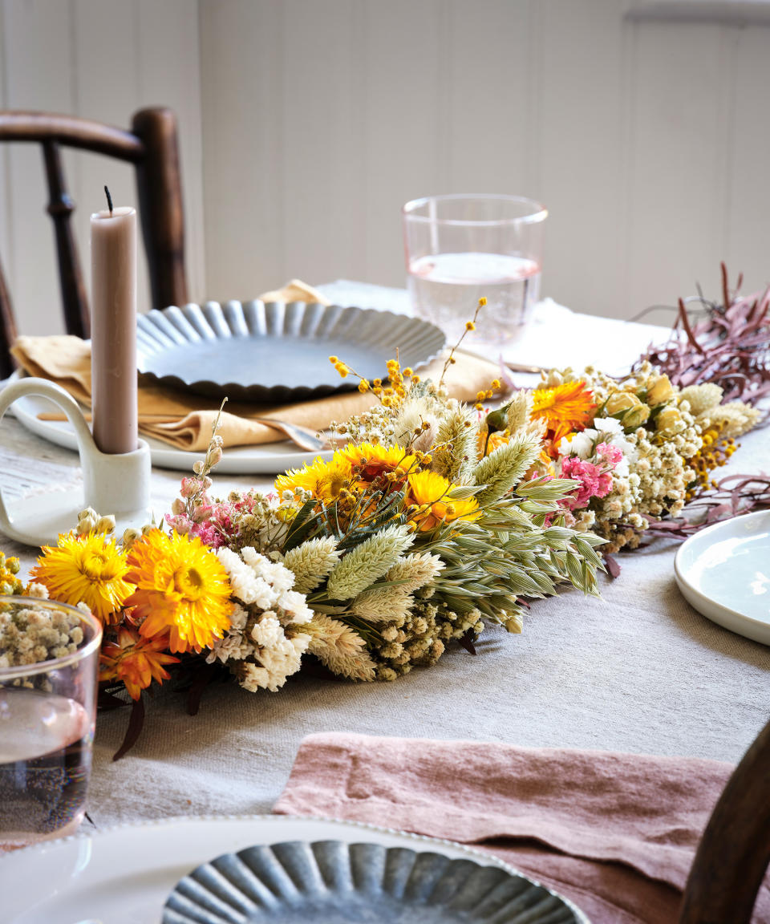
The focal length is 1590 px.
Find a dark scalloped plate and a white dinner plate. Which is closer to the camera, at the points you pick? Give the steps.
Dark scalloped plate: pixel (276, 346), depth ≈ 112.3 cm
White dinner plate: pixel (164, 453), depth ≈ 97.0 cm
Comparison: 97.0 < 112.3
Answer: white dinner plate
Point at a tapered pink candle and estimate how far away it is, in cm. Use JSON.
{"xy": [113, 329], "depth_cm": 81.5}
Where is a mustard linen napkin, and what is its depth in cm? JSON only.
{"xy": [200, 409], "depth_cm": 102.1}
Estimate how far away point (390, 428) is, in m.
0.79
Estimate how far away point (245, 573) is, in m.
0.71
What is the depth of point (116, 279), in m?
0.81
